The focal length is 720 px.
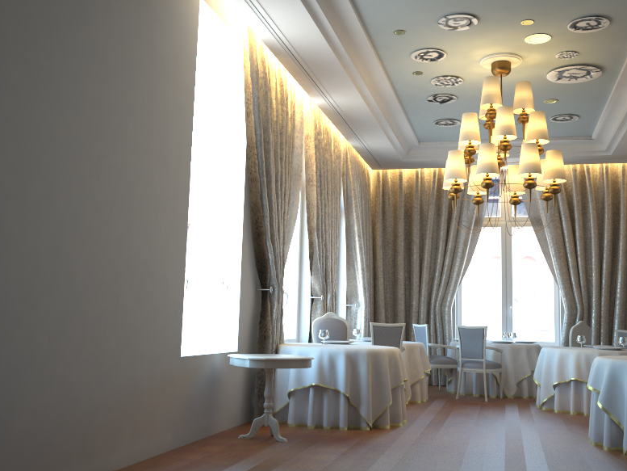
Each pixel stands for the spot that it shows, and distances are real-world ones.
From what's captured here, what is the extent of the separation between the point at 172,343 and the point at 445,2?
4.26 meters

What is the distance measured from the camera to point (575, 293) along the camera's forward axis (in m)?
12.6

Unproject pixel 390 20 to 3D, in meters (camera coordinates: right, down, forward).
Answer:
(0.83, -2.30, 7.63)

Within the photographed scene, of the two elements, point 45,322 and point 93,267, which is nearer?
point 45,322

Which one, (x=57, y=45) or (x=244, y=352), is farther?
(x=244, y=352)

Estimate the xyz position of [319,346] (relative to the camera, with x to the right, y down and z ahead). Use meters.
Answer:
(0.07, 1.20, 7.82)

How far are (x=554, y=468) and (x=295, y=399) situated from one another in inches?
111

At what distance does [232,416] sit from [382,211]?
718 cm

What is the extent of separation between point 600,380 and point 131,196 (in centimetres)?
475

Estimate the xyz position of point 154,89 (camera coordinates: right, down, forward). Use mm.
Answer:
(-1282, -1178, 5746)

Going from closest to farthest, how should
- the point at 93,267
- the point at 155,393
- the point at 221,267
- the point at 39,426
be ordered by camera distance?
1. the point at 39,426
2. the point at 93,267
3. the point at 155,393
4. the point at 221,267

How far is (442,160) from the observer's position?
13.0 meters

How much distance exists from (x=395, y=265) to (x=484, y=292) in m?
7.08

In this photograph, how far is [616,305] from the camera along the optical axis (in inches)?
491

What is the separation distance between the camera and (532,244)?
19.6m

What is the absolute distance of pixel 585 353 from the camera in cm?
940

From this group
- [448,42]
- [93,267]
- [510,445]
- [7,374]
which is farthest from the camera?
[448,42]

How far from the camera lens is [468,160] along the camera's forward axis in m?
8.76

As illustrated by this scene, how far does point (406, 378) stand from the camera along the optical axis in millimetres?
8134

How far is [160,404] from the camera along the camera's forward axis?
19.2 ft

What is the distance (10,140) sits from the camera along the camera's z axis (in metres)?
4.08

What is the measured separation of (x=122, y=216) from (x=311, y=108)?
5.34 meters

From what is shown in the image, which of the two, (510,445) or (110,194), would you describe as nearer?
(110,194)
